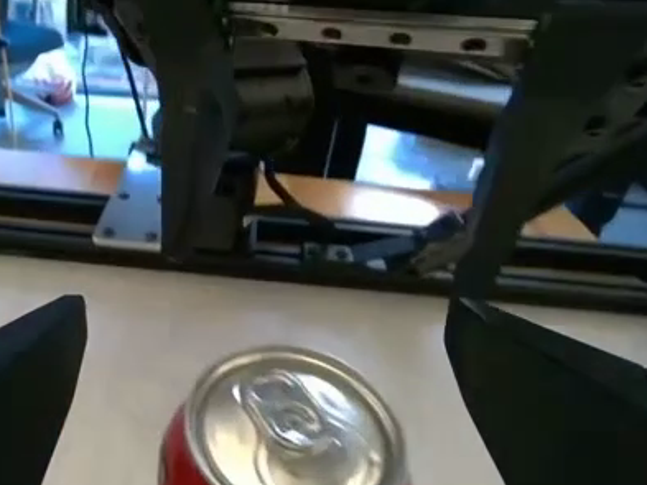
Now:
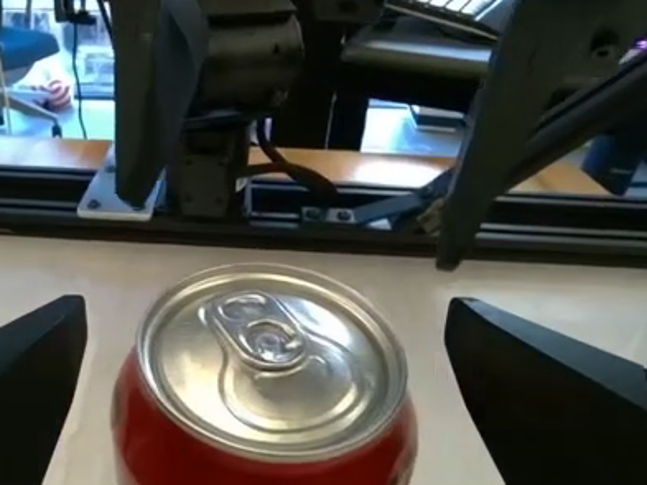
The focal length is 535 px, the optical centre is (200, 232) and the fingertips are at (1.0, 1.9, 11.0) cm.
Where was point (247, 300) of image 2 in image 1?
[276, 381]
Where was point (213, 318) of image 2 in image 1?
[247, 398]
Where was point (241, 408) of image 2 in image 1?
out of view
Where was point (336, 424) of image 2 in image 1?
out of view
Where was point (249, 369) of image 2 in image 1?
[279, 448]
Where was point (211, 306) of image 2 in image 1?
[245, 386]
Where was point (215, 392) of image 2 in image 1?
[251, 468]
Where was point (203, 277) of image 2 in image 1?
[238, 354]
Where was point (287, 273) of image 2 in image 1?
[310, 355]
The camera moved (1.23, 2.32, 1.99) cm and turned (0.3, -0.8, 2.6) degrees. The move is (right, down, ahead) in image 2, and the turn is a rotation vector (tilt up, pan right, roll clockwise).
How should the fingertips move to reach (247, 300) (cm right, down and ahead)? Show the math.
In image 1: (276, 381)
Lens distortion: small
Without the rotation = (276, 381) rotated by (-0.3, 0.8, -2.6) degrees = (291, 381)
Shift in y = 381 - 300 = 81 px
Pixels from centre = 381 - 232 = 149 px
Depth = (focal length * move down - pixels from centre * move ahead) / shift = (535 * 2.32 - 149 * 1.99) / 81 = (1241.2 - 296.51) / 81 = 944.69 / 81 = 11.7 cm
Right of the camera = (x - centre x) * depth / focal length = (247 - 200) * 11.7 / 535 = 1.0 cm
Down from the camera = (y - centre y) * depth / focal length = (300 - 232) * 11.7 / 535 = 1.5 cm
Offset = (right, down, depth) - fingertips = (1.0, 1.5, 11.7) - (1.0, 1.9, 11.0) = (0.0, -0.4, 0.7) cm
Between the fingers? maybe
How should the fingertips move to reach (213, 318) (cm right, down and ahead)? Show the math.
In image 1: (247, 398)
Lens distortion: small
Without the rotation = (247, 398) rotated by (-0.3, 0.8, -2.6) degrees = (262, 399)
Shift in y = 399 - 318 = 81 px
Pixels from centre = 399 - 232 = 167 px
Depth = (focal length * move down - pixels from centre * move ahead) / shift = (535 * 2.32 - 167 * 1.99) / 81 = (1241.2 - 332.33) / 81 = 908.87 / 81 = 11.2 cm
Right of the camera = (x - centre x) * depth / focal length = (213 - 200) * 11.2 / 535 = 0.3 cm
Down from the camera = (y - centre y) * depth / focal length = (318 - 232) * 11.2 / 535 = 1.8 cm
Offset = (right, down, depth) - fingertips = (0.3, 1.8, 11.2) - (1.0, 1.9, 11.0) = (-0.7, -0.1, 0.2) cm
Between the fingers? yes
